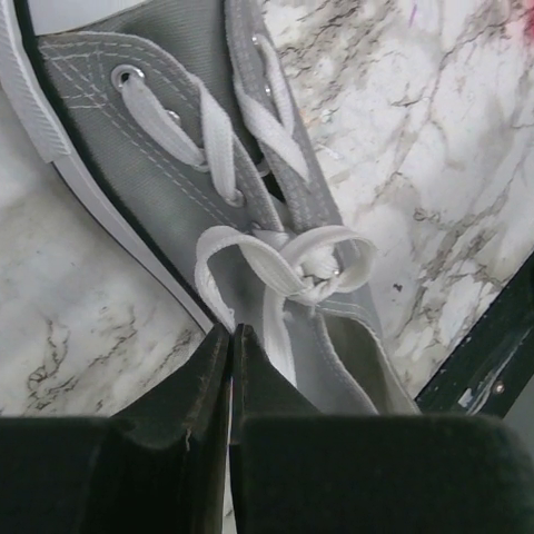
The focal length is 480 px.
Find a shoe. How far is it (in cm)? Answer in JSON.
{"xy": [170, 134], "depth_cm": 14.4}
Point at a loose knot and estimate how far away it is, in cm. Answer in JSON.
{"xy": [309, 267], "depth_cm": 16.1}
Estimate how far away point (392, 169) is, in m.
0.278
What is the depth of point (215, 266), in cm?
17.5
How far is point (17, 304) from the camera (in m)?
0.172
